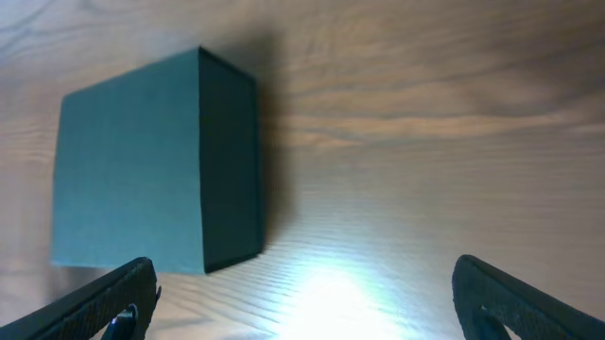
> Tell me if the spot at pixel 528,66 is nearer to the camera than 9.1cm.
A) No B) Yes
A
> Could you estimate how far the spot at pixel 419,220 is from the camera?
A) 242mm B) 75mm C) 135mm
A
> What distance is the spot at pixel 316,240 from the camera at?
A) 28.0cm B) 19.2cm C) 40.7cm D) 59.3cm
A
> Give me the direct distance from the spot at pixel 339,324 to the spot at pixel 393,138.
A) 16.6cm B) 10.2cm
A
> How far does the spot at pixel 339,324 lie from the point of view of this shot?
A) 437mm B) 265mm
B
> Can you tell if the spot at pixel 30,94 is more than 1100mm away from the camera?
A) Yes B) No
B
